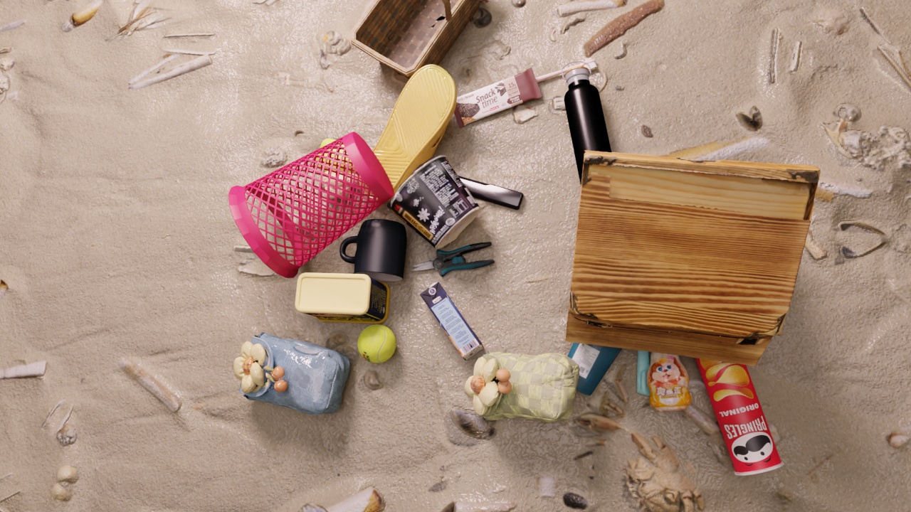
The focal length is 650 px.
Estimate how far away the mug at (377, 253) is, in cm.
113.5
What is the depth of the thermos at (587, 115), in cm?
112.0
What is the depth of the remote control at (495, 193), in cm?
115.3
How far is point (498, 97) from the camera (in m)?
1.167
